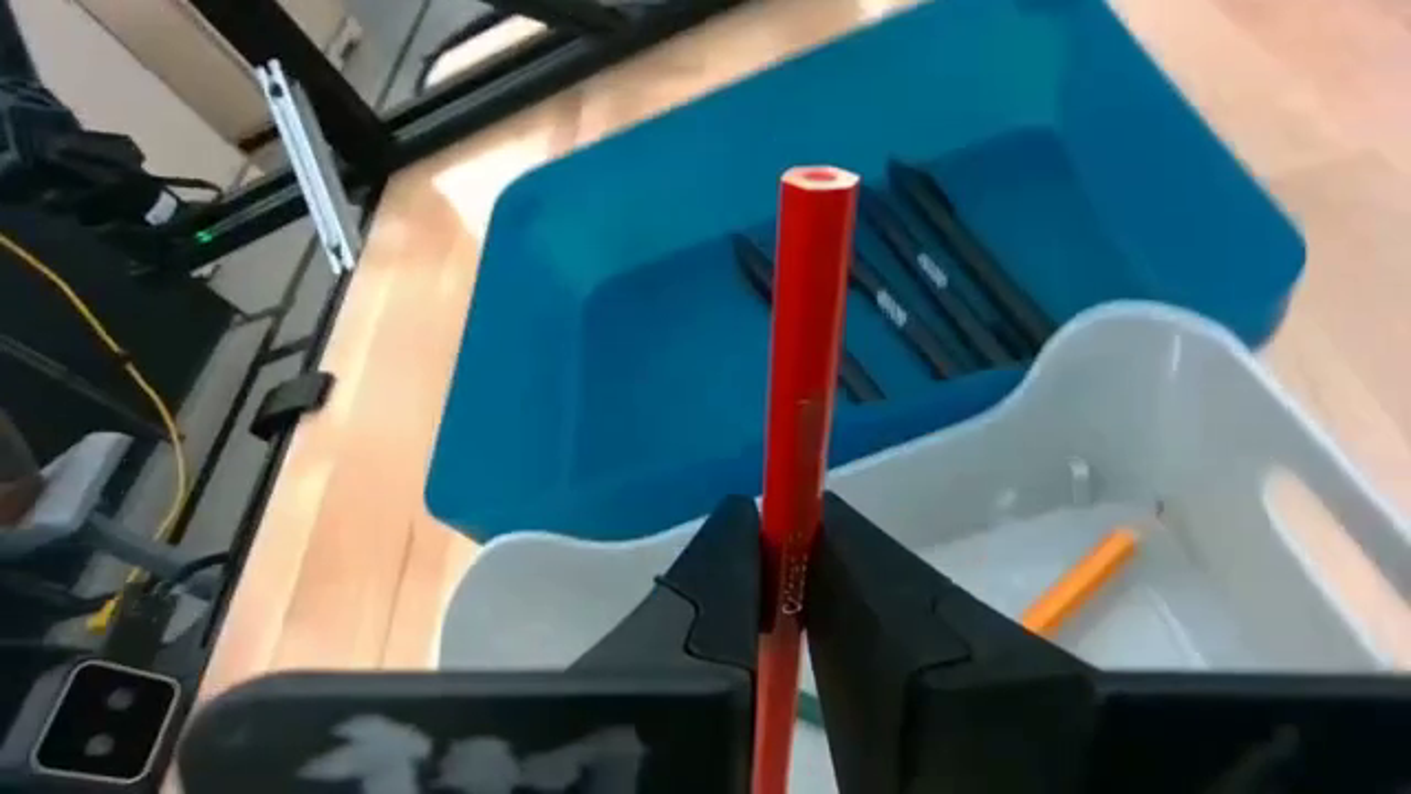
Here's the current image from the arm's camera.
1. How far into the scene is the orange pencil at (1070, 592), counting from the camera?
18.9 centimeters
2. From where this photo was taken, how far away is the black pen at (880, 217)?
30.8 centimeters
